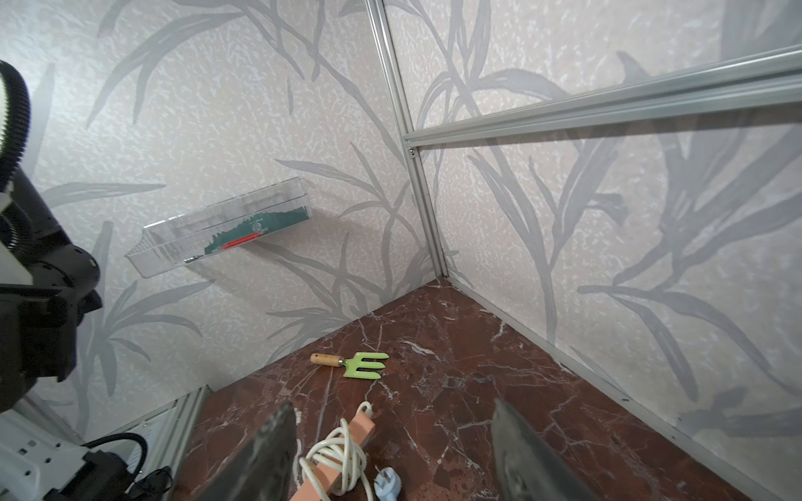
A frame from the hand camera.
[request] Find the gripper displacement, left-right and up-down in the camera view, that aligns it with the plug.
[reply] left by 0.6 centimetres, down by 35.5 centimetres
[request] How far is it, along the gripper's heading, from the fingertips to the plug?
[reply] 15.4 centimetres
